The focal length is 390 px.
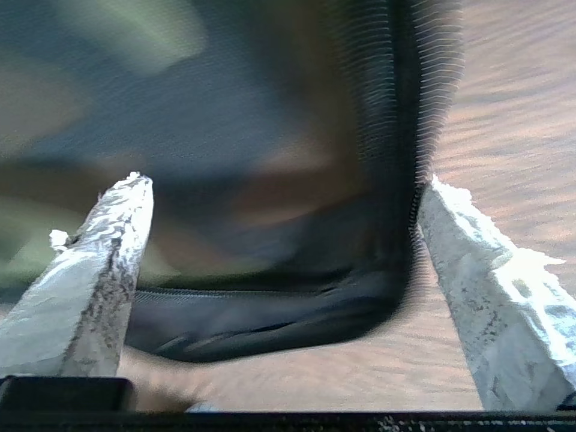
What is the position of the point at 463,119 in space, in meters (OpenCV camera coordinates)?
(0.117, -0.065, 0.267)

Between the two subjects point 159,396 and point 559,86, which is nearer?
point 559,86

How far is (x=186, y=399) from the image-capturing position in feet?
1.854

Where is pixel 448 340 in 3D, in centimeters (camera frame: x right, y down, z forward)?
(15.9, 12.4, 39.5)

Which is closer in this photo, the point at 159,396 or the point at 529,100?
the point at 529,100

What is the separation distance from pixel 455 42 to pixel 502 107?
0.055m

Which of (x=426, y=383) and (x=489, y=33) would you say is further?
(x=426, y=383)

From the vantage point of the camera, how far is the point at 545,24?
0.758ft

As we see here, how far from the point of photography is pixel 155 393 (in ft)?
1.881

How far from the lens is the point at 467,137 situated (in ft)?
0.899

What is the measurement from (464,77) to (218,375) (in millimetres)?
449

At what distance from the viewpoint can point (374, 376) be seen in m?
0.450

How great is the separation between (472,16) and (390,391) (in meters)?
0.396

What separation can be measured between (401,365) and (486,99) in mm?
294

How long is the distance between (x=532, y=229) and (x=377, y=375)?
9.31 inches

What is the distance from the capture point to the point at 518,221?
307 mm

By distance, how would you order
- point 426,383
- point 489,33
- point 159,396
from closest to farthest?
point 489,33
point 426,383
point 159,396

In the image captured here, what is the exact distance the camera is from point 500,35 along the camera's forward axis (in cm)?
23.7

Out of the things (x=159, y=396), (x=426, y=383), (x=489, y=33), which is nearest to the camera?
(x=489, y=33)

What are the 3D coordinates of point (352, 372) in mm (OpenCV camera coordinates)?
(74, 183, 454)

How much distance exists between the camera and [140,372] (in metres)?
0.542

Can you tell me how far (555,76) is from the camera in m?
0.245
